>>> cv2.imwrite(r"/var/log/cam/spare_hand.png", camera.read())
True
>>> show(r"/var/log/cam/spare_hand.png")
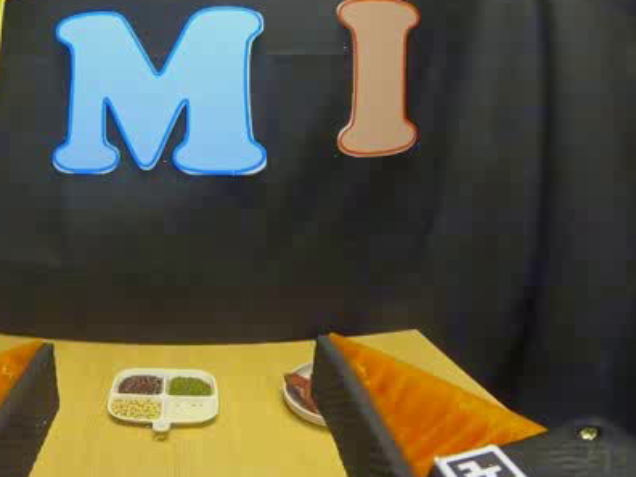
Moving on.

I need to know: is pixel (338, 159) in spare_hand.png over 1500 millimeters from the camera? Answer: No
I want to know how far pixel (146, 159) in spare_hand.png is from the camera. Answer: About 830 millimeters.
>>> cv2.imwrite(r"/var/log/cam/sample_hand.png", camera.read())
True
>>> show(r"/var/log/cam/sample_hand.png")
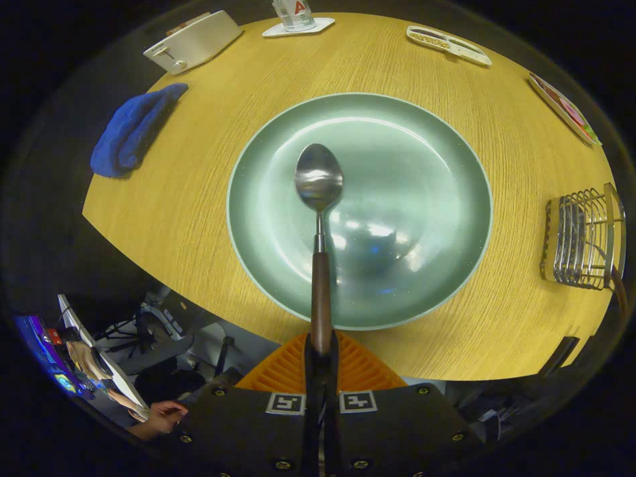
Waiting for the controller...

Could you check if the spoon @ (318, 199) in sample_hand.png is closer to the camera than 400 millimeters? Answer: Yes
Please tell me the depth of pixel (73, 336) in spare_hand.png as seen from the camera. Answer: It's about 895 millimeters away.
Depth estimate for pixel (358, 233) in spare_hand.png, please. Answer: 953 millimeters, roughly.
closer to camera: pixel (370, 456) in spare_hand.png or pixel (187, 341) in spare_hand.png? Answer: Pixel (370, 456) in spare_hand.png is closest.
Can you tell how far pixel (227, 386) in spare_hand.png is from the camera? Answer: Estimated at 808 millimeters.
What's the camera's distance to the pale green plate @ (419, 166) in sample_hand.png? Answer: The depth is 165 millimeters.
